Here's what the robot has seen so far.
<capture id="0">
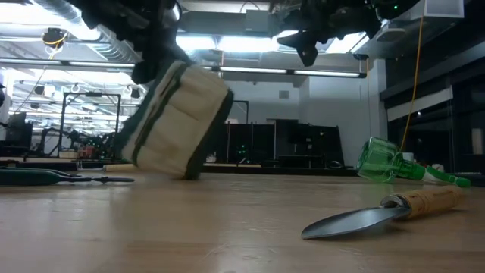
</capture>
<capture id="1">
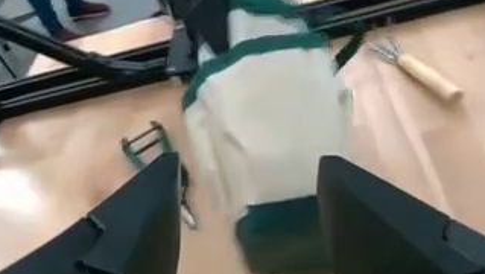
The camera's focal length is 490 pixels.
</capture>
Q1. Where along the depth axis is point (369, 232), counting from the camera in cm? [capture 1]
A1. It's about 8.2 centimeters away.

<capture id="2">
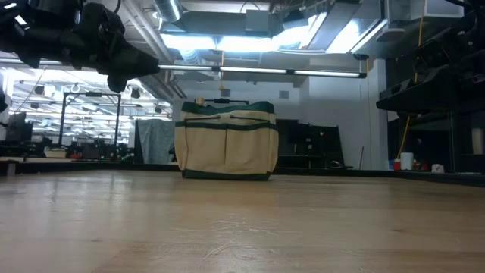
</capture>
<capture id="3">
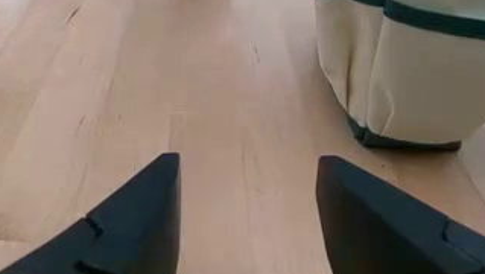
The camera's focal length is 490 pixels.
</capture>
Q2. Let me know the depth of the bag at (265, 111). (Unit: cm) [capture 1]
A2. 27.1 centimeters or so.

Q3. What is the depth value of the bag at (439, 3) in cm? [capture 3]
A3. 25.2 centimeters or so.

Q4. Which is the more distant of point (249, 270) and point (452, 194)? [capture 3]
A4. It's point (452, 194).

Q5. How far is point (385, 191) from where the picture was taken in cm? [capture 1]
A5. 8.8 centimeters.

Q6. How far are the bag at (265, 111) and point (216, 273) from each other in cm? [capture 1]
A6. About 22.3 centimeters, straight-line.

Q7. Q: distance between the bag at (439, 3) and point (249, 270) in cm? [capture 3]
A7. Straight line: 16.4 centimeters.

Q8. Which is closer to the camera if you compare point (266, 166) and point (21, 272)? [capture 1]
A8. Point (21, 272) is the nearer one.

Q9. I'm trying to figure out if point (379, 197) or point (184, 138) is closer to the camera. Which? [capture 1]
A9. Looks like point (379, 197).

